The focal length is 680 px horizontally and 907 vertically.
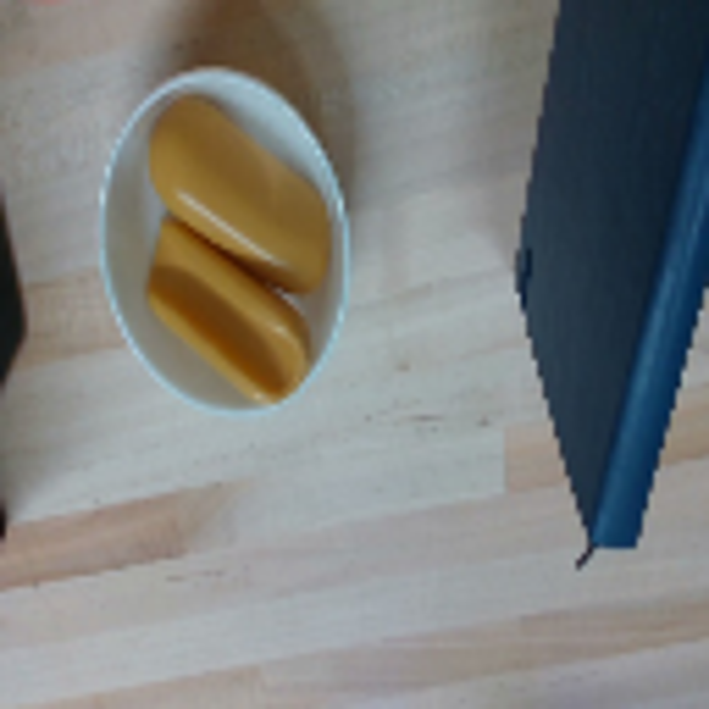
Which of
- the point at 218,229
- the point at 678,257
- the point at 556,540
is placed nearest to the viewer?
the point at 678,257

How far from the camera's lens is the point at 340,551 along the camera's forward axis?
0.425 metres

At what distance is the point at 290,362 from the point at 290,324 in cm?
1.4

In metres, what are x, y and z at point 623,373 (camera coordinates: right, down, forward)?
(0.086, 0.005, 0.221)

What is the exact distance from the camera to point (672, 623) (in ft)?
1.456

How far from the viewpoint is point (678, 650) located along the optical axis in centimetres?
45.2

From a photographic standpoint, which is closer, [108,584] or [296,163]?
[296,163]

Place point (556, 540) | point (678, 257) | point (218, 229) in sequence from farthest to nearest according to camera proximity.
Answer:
point (556, 540), point (218, 229), point (678, 257)

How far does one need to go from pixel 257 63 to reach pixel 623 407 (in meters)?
0.198

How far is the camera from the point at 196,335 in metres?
0.319

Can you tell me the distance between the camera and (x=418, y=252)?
35.1 cm

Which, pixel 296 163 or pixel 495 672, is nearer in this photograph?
pixel 296 163

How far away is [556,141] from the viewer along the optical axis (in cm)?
30.2

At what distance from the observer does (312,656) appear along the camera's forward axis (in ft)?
1.500

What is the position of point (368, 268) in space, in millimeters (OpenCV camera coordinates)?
(7, -33, 355)

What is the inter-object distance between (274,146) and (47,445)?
195 mm

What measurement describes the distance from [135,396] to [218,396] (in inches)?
3.24

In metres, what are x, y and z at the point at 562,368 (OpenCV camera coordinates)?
(0.084, 0.005, 0.280)

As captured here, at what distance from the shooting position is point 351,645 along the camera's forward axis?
454mm

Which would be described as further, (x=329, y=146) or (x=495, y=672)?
(x=495, y=672)

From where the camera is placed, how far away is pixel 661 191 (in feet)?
0.673

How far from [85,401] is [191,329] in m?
0.103

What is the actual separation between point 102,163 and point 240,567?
0.659 ft
